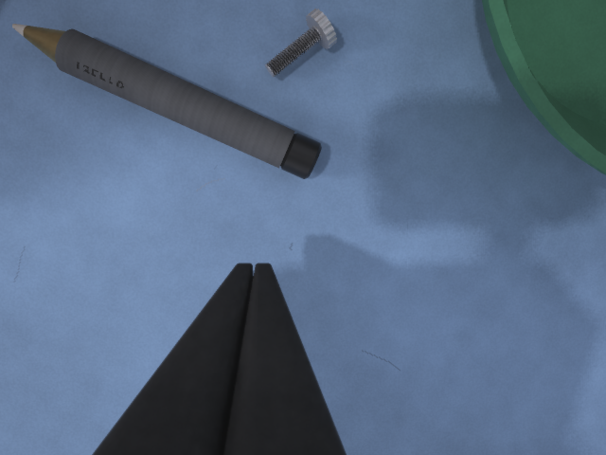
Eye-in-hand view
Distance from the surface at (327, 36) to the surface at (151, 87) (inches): 2.2
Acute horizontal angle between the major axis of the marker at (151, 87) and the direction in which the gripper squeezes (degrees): 24
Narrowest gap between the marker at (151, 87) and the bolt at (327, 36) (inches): 0.5
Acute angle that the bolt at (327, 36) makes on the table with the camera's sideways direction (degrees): 38
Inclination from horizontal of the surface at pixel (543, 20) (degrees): 0
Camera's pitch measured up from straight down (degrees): 8
